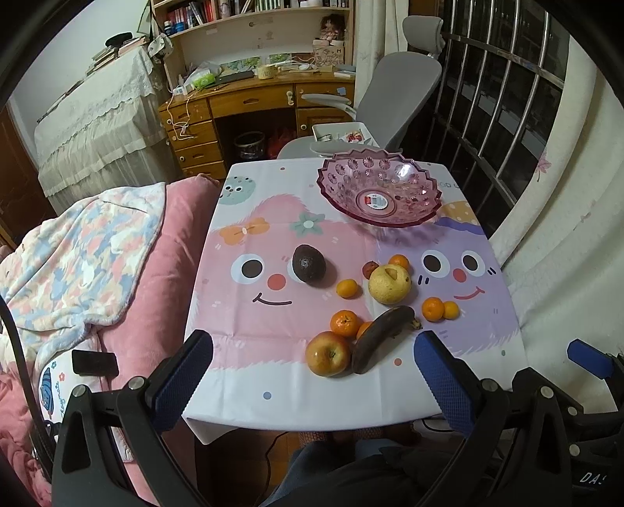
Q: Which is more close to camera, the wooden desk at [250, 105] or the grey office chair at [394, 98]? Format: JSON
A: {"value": "grey office chair"}
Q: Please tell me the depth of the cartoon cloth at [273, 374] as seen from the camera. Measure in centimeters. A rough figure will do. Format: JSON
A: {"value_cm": 35}
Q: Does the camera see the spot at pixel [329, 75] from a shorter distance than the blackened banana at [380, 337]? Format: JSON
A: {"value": false}
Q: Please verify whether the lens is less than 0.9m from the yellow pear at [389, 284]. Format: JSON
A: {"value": true}
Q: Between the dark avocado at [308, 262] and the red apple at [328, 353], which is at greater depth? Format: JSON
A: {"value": "dark avocado"}
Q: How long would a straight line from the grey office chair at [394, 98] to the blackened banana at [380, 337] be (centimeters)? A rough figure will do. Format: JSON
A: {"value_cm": 82}
